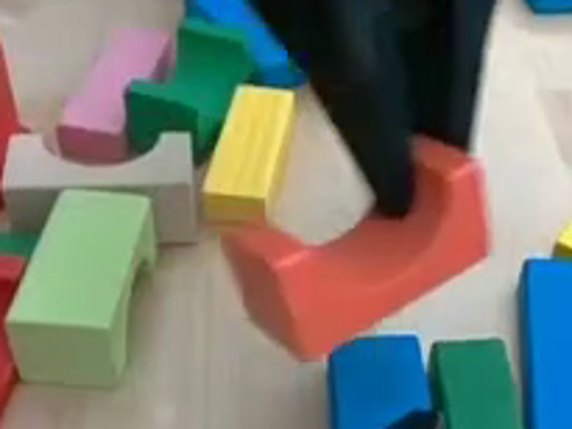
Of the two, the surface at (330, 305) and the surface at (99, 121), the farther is the surface at (99, 121).
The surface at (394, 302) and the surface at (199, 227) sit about 13.7 cm from each other.
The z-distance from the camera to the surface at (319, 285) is 21.0 cm.
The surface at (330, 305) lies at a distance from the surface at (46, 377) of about 11.3 cm.
